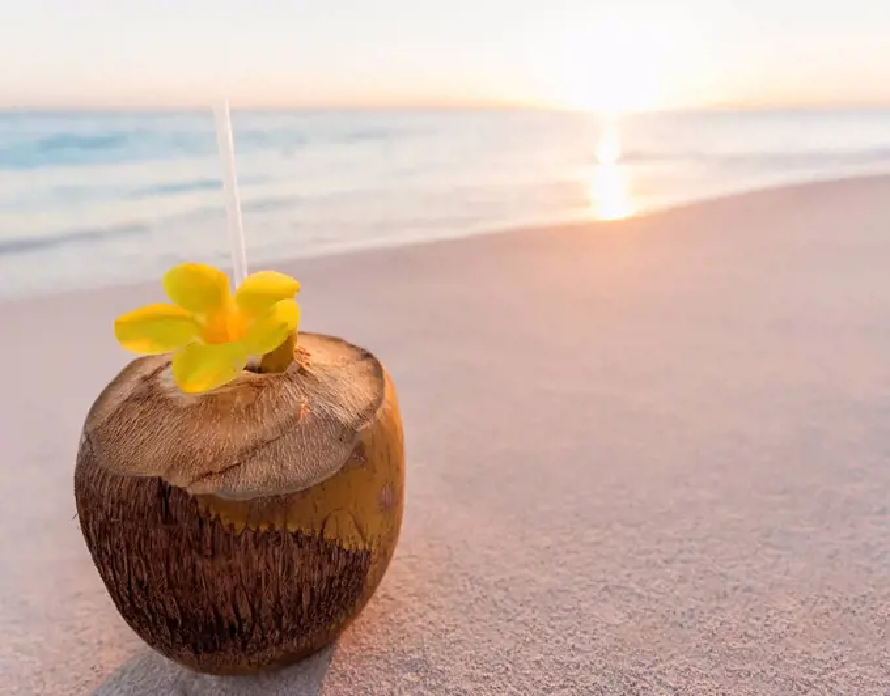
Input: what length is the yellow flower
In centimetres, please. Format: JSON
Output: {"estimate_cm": 8.0}
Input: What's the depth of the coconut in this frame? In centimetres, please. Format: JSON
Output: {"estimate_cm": 51.7}
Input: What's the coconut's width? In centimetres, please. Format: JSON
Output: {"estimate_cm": 14.8}
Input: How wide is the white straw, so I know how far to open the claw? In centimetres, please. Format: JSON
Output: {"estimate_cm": 0.6}
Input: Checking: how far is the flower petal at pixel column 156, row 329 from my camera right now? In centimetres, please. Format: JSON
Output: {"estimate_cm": 53.6}
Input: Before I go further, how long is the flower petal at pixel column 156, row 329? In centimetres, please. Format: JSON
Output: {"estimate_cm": 3.6}
